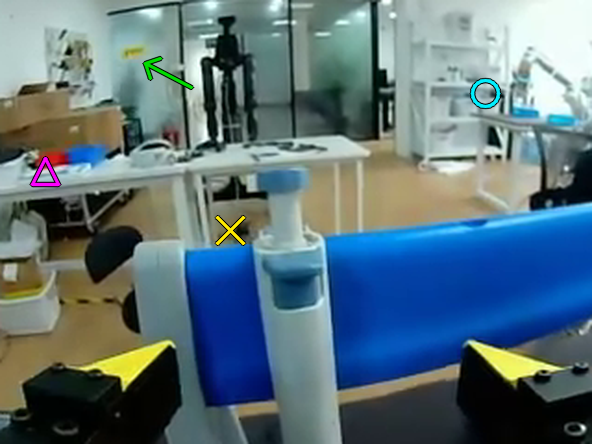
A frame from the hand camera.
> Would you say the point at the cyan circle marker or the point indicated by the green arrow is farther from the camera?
The point indicated by the green arrow.
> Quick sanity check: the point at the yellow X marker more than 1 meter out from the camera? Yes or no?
Yes.
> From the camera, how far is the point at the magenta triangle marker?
1.61 meters.
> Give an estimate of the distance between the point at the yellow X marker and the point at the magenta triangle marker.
1.52 meters.
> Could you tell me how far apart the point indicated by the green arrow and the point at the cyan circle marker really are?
4.72 meters.
